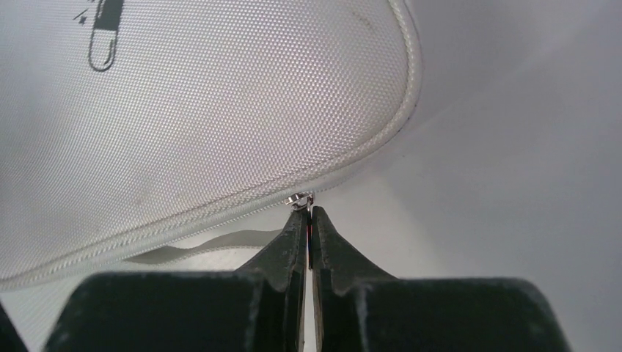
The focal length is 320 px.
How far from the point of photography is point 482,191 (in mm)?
199

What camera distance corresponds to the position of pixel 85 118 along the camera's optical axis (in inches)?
5.81

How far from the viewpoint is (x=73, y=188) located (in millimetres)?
150

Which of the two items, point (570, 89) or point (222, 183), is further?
point (570, 89)

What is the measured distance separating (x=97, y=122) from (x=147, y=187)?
40 millimetres

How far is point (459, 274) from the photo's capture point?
0.655 feet

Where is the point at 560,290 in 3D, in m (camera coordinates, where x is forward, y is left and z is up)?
(0.189, -0.150, -0.069)

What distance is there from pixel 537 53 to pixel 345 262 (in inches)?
7.85

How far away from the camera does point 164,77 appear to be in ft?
0.451

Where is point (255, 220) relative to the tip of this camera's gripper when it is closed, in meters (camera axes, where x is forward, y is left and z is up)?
(0.069, 0.038, -0.013)

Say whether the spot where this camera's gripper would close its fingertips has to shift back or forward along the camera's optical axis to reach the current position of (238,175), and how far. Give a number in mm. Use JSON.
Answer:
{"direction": "back", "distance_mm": 20}

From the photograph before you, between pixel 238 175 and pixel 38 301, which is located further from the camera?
pixel 38 301

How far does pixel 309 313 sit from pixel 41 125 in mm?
168

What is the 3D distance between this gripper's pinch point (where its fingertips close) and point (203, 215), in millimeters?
48

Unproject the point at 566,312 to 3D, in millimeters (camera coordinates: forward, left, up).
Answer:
(188, -152, -82)

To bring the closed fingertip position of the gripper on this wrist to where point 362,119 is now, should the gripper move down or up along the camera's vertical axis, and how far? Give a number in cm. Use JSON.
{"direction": "up", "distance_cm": 3.8}

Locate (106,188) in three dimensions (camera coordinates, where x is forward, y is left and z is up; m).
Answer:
(0.146, 0.096, -0.005)

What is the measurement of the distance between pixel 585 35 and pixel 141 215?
26.9 cm

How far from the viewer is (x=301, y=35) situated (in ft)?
0.402

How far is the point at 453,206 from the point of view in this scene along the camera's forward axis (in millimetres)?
201

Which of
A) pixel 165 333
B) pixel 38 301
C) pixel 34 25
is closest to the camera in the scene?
pixel 165 333

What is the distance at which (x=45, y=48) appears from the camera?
0.508 feet

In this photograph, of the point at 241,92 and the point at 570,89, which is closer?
the point at 241,92

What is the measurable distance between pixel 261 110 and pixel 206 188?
41 millimetres

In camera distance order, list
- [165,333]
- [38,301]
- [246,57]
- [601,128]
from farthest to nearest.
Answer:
[38,301] > [601,128] > [246,57] > [165,333]

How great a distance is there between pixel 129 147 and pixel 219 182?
0.048 metres

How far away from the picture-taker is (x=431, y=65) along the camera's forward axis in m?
0.206
